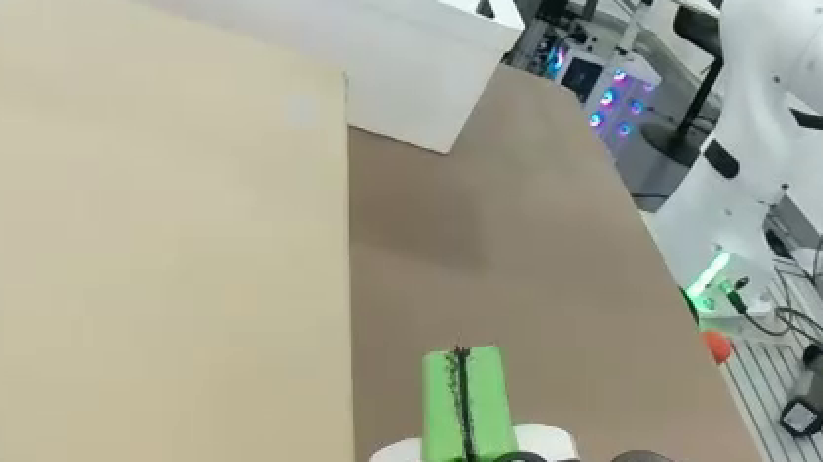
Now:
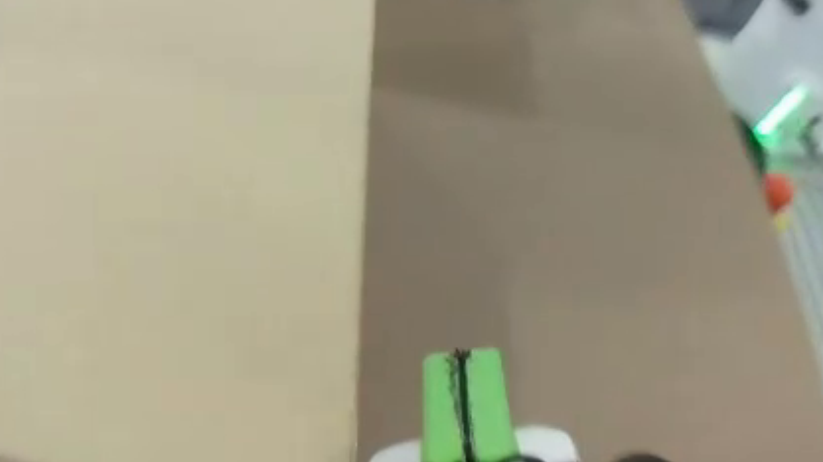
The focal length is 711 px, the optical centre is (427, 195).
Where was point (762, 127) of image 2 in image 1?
[693, 290]
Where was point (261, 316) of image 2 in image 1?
[248, 417]
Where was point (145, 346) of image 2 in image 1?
[120, 438]
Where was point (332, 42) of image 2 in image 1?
[308, 161]
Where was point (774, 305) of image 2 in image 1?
[728, 446]
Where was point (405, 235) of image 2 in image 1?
[362, 374]
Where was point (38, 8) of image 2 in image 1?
[12, 89]
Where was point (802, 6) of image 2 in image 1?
[731, 169]
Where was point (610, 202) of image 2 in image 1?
[562, 349]
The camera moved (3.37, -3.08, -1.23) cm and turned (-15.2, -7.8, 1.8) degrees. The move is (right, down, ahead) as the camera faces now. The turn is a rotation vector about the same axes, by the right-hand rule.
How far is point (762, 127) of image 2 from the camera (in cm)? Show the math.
Same point in image 1: (693, 290)
Lens distortion: too large to triangulate
Estimated depth ≈ 81.2 cm
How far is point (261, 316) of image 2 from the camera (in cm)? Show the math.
Same point in image 1: (248, 417)
Lens distortion: too large to triangulate
Estimated depth ≈ 24.7 cm
